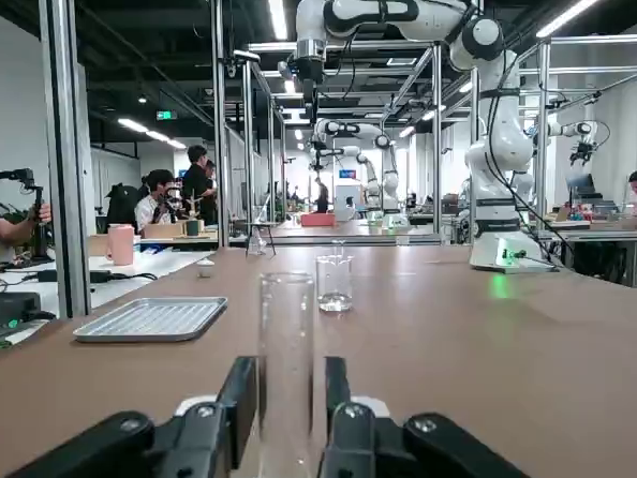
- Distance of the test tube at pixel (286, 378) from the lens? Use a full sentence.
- From where the picture was taken, the test tube at pixel (286, 378) is about 13.2 cm away.
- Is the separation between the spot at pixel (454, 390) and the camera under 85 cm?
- yes
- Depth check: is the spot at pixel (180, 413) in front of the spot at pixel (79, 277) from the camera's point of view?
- yes
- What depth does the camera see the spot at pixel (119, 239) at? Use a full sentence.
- The distance from the camera to the spot at pixel (119, 239) is 154.9 cm.
